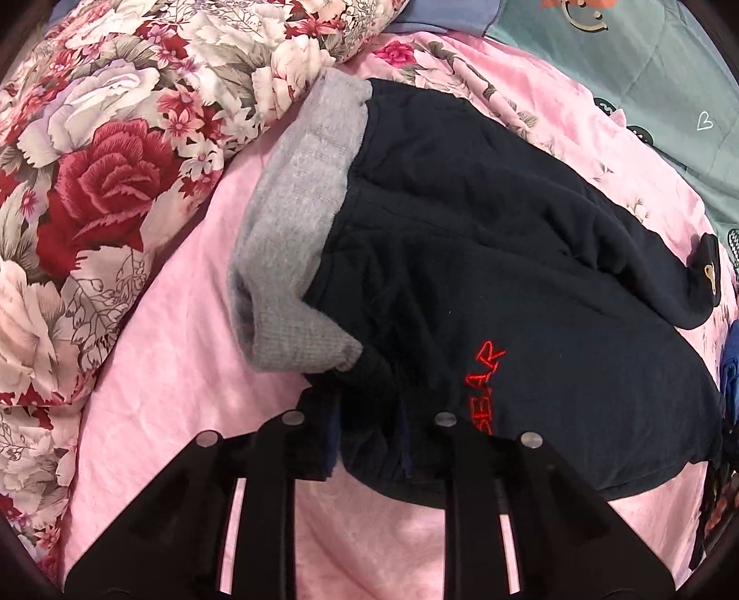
Query: Not the pixel distance, the real one: how far is the point at (207, 436) from the point at (183, 240)? Measure in centimetres. Digits only.
Result: 11.8
Query: How much distance lies between the point at (425, 273) and the point at (403, 323), point to point? Measure in centimetres. Digits only.
Result: 2.7
Query: I need the actual distance from the point at (241, 417) to the point at (335, 507), not the on-screen one. Measure in centimetres. Digits only.
Result: 6.0
Query: Please report the distance between the lens and the point at (403, 323). Measure in centimetres. Digits only.
Result: 12.3
Query: Find the depth of the point at (183, 240). Measure in centimetres. Digits only.
Result: 13.7
